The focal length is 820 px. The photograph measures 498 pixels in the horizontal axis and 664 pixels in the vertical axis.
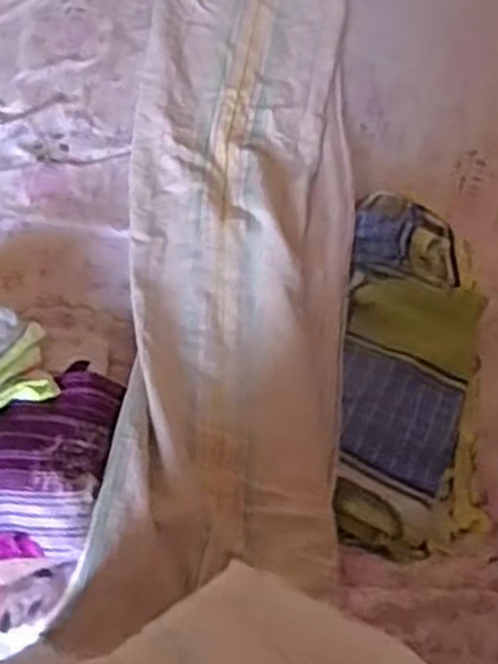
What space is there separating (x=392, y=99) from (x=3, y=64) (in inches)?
22.55

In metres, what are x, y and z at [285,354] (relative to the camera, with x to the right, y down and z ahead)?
(0.044, 0.025, 0.989)

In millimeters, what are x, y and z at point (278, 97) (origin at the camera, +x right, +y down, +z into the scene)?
(42, -339, 1144)

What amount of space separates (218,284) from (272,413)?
173 millimetres

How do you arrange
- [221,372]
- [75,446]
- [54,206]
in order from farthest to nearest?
1. [54,206]
2. [221,372]
3. [75,446]

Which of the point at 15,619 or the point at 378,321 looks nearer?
the point at 15,619

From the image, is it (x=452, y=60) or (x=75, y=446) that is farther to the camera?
(x=452, y=60)

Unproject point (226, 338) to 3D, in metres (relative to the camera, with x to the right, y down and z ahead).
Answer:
(-0.027, 0.006, 0.993)

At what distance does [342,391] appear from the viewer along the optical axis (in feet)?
3.23

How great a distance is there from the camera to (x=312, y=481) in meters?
0.94

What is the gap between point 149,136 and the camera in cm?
110.8

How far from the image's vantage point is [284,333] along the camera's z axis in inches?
39.18

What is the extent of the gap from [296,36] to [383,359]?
0.52 meters

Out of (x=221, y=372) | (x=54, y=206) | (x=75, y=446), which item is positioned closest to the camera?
(x=75, y=446)

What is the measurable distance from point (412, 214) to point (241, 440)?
37.7 cm

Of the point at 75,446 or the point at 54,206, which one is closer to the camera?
the point at 75,446

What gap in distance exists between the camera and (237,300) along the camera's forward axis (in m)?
1.01

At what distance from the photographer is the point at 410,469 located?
38.67 inches

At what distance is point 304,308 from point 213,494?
0.24m

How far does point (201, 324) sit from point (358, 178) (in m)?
0.31

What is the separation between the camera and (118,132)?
44.53 inches

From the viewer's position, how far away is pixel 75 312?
104.8cm

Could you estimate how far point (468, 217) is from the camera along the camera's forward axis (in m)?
1.11
